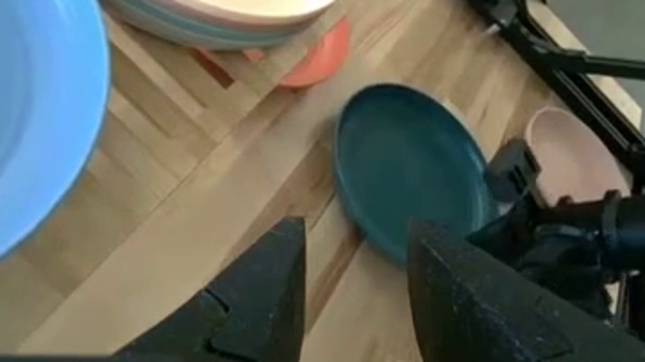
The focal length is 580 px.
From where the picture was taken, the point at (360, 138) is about 54.9 cm away.
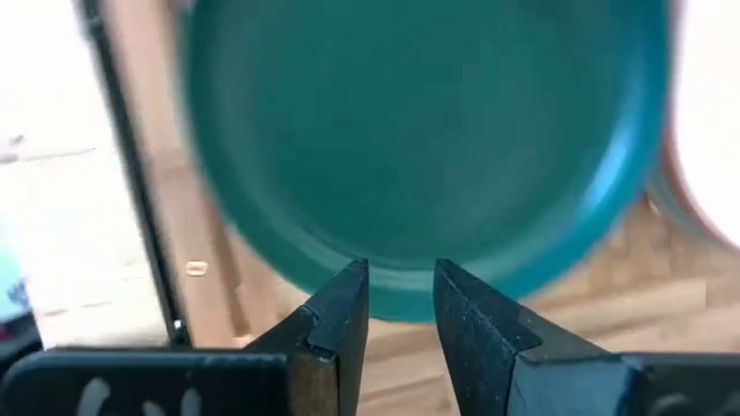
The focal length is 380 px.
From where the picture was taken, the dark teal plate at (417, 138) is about 17.7 cm away.
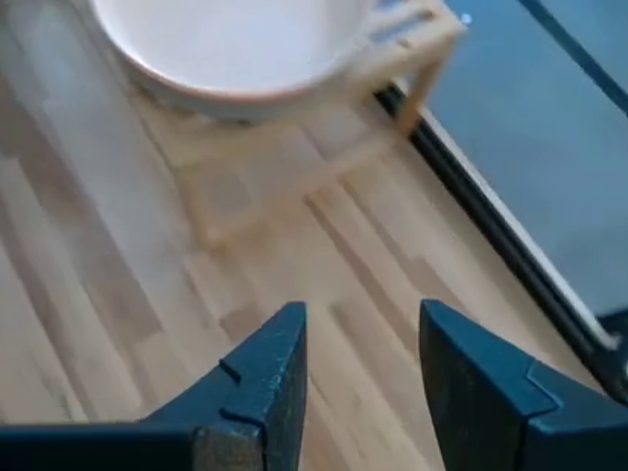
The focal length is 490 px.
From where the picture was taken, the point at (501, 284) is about 49.7 cm away.
